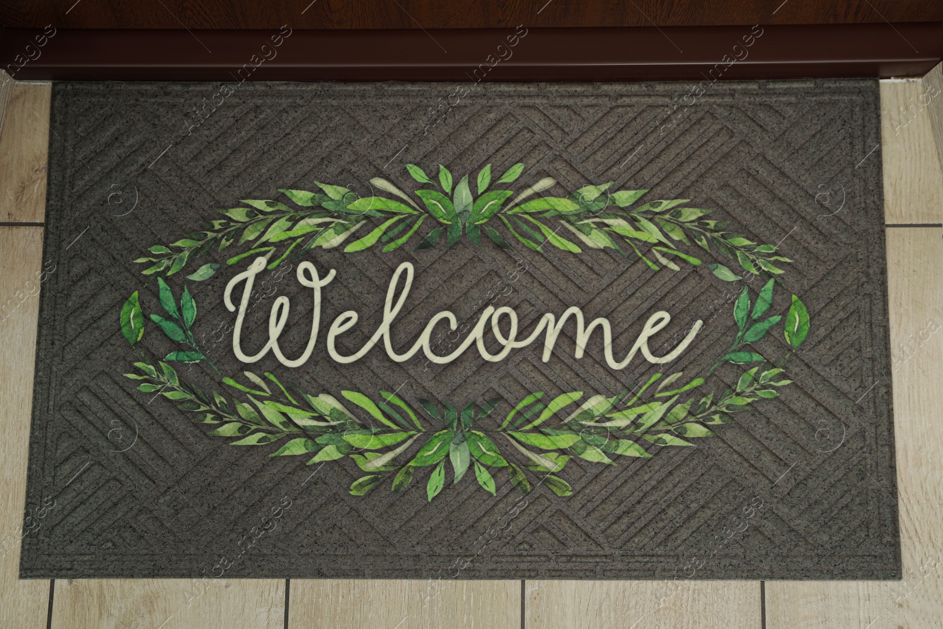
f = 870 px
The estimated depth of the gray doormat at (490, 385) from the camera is 76.9 centimetres.
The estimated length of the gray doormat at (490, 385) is 75.0 centimetres.
